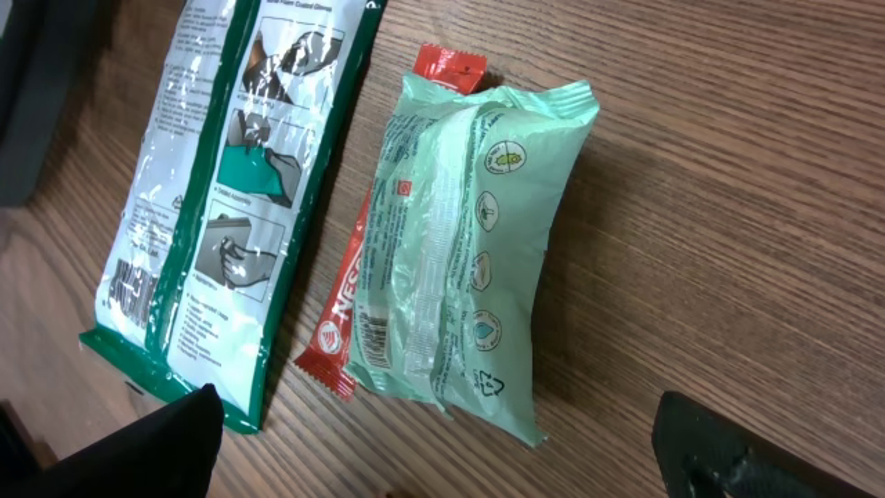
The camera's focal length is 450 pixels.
Question: Forward gap along the tool axis between gripper tips and the green wipes pack at pixel column 462, row 249?
1: 11 cm 2: 6 cm
Answer: 2

Question: Measure the sideways offset of the red coffee stick at pixel column 336, row 327 from the jaws.
1: right: 4 cm 2: left: 4 cm
Answer: 2

Question: How far forward until the jaws are level with the red coffee stick at pixel column 336, row 327?
1: 2 cm 2: 9 cm 3: 4 cm
Answer: 2

